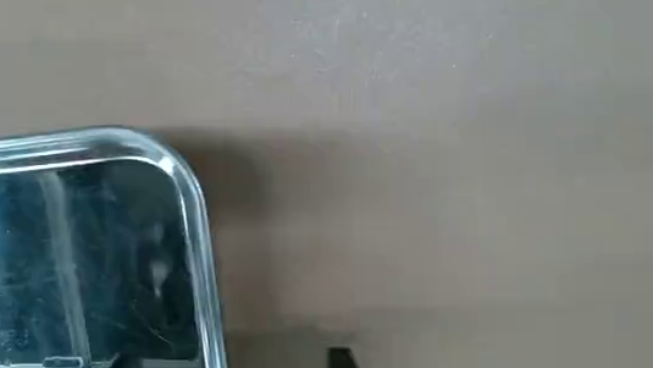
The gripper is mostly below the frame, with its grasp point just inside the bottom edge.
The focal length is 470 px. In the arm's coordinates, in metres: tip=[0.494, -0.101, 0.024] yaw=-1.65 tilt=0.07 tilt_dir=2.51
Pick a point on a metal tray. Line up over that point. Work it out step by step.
Metal tray: at (33, 257)
Where the gripper would land: (242, 338)
Error right in the image ≈ -0.071 m
Error up in the image ≈ 0.033 m
Image right, in the arm's axes = (cos(yaw), sin(yaw)) = (cos(-1.65), sin(-1.65)) = (-0.079, -0.997)
Image up, in the arm's axes = (-sin(yaw), cos(yaw)) = (0.997, -0.079)
Move = error right * image right + error up * image up = -0.071 * (-0.079, -0.997) + 0.033 * (0.997, -0.079) = (0.039, 0.068) m
New position = tip + move = (0.494, -0.101) + (0.039, 0.068) = (0.533, -0.033) m
Length of the move = sqrt(0.039^2 + 0.068^2) = 0.078 m
Lined up to begin with (within 0.02 m)? 0.078 >= 0.02, so no
